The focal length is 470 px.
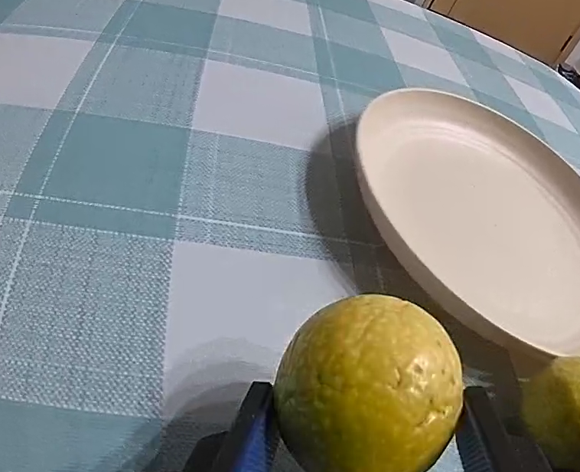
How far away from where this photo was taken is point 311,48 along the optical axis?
334mm

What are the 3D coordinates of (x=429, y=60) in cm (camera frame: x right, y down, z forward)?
(12.3, -16.4, 39.9)

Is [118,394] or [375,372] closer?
[375,372]

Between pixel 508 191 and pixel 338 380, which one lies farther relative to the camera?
pixel 508 191

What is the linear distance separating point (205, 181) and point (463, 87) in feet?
0.900

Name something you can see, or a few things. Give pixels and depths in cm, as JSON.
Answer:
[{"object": "cream plate", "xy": [534, 292], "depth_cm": 22.4}, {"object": "yellow-green guava", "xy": [371, 395], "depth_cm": 9.7}, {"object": "checked tablecloth", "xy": [90, 192], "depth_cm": 18.7}]

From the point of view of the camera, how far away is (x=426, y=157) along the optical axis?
0.269m

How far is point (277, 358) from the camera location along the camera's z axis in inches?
6.45

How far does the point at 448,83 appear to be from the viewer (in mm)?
375

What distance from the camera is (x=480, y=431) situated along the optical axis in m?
0.093

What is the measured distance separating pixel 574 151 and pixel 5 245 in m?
0.450

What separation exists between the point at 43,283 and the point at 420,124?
23.0cm

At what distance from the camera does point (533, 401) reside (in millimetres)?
150

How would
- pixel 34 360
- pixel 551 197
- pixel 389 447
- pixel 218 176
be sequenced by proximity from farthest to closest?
1. pixel 551 197
2. pixel 218 176
3. pixel 34 360
4. pixel 389 447

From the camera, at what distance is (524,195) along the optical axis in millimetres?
284

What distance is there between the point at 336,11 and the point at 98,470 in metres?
0.412

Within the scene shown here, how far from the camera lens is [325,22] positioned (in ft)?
1.242

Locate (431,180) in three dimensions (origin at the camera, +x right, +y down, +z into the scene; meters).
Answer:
(0.079, -0.032, 0.257)
